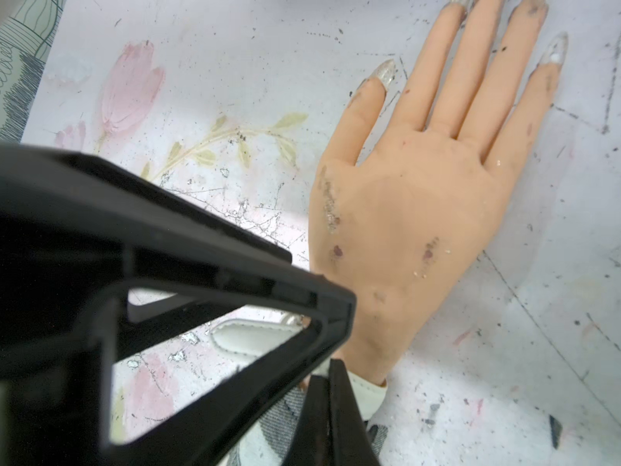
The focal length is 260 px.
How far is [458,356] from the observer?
0.134 m

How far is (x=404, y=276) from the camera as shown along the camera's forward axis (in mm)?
104

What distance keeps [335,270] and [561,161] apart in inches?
4.93

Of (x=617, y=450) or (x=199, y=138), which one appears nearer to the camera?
(x=617, y=450)

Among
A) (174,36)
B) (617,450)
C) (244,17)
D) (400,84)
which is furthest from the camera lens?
(174,36)

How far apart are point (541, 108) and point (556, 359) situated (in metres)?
0.108

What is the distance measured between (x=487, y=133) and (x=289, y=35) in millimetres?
176

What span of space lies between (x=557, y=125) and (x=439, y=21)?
0.260ft

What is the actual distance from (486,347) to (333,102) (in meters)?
0.170

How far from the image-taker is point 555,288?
0.119m

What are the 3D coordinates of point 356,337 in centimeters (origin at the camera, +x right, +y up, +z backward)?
(1.9, -4.0, -10.6)

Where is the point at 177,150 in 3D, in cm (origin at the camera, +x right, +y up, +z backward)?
(-12.7, 7.4, -25.7)

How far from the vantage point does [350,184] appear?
12.1 cm

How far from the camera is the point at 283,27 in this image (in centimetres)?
21.7

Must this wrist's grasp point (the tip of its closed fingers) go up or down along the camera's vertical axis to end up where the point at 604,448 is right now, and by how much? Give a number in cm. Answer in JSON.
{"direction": "down", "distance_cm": 3.7}

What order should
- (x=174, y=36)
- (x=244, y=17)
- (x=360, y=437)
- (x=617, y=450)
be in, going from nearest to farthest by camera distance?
(x=360, y=437) < (x=617, y=450) < (x=244, y=17) < (x=174, y=36)

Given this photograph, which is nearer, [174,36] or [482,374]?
[482,374]

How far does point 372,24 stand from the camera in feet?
0.590

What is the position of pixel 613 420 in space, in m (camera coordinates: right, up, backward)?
(0.130, -0.075, -0.106)

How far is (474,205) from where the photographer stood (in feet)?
0.346

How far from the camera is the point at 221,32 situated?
25.0cm

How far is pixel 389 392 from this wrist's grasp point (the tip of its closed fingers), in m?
0.074

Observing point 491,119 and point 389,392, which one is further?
point 389,392

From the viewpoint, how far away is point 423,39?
16.2 cm

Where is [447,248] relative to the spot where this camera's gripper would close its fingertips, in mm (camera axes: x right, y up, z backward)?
(50, 43, -7)

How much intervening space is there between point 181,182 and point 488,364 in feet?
0.863

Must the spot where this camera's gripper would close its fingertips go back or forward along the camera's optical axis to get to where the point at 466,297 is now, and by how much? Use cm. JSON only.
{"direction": "forward", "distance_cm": 4.0}
